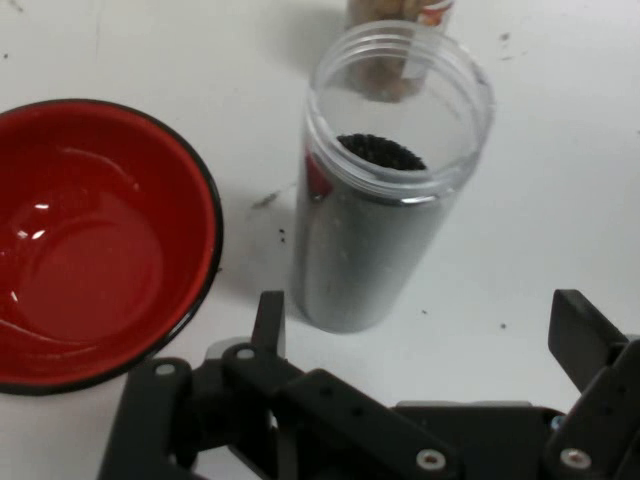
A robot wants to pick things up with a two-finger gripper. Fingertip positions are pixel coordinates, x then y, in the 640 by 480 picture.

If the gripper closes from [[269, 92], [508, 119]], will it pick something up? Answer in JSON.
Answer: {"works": true}

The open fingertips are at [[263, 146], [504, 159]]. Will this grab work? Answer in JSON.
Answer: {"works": true}

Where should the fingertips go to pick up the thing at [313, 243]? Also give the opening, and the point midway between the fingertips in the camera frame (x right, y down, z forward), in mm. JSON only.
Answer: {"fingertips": [[277, 115], [497, 181]], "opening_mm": 84, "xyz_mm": [24, -33, 221]}

